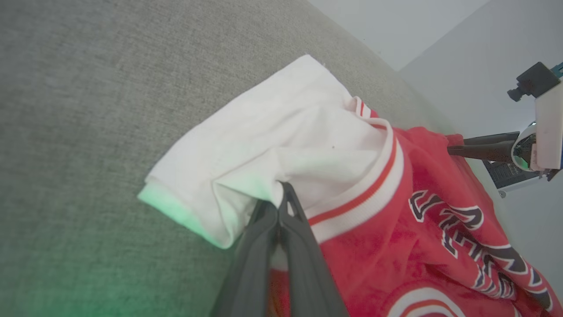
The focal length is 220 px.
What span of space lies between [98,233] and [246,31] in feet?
0.44

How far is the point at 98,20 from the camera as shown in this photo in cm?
9.1

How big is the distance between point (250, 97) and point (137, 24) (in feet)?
0.21

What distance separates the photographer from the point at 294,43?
0.16 metres

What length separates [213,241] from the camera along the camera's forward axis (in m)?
0.08

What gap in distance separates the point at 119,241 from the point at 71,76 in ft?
0.21

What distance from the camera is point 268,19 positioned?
0.531 ft

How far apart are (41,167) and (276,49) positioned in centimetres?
13.4

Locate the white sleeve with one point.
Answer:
[272, 131]

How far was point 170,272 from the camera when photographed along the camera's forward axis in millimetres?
70

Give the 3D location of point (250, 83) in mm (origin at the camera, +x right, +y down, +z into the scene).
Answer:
(-17, -37, 120)

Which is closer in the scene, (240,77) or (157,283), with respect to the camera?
(157,283)

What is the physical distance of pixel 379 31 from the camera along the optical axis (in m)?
0.54

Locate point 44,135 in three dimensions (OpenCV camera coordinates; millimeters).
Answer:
(-76, -5, 66)

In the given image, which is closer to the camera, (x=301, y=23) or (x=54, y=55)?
(x=54, y=55)

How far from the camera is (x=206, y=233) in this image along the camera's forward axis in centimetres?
7.8

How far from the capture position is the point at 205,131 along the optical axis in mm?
94

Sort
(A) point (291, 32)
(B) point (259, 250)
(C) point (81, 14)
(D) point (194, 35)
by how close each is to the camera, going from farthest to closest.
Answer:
(A) point (291, 32) → (D) point (194, 35) → (C) point (81, 14) → (B) point (259, 250)
